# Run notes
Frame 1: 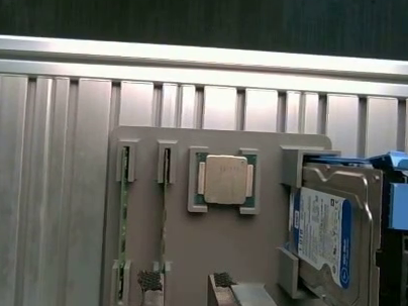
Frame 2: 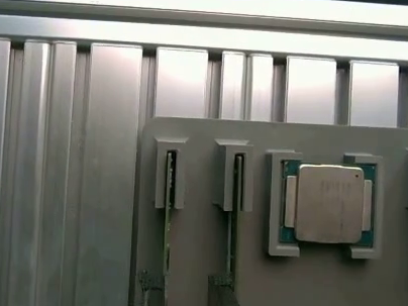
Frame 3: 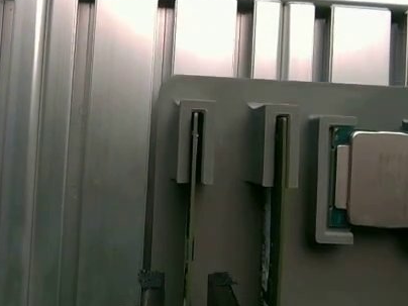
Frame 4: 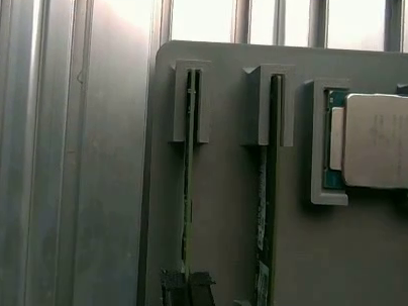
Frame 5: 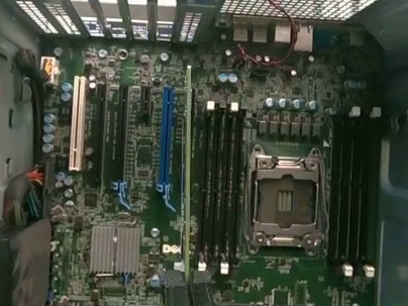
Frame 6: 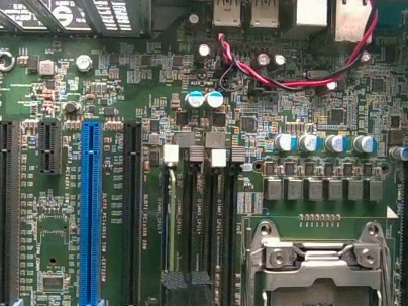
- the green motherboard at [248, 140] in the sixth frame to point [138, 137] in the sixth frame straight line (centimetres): 5.8
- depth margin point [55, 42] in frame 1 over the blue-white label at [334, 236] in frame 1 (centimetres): 7.4
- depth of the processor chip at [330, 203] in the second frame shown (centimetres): 22.9
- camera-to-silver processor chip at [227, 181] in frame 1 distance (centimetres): 36.2
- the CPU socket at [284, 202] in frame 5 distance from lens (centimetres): 38.7
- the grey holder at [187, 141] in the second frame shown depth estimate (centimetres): 23.3
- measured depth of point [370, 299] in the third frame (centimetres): 20.1
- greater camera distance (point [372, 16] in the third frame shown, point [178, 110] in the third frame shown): point [372, 16] in the third frame shown
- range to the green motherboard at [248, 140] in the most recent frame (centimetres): 20.9
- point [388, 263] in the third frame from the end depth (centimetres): 20.4
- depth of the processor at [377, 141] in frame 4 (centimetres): 18.8
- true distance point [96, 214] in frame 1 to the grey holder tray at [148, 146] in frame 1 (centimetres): 8.1
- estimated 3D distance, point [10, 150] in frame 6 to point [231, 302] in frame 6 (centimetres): 13.5
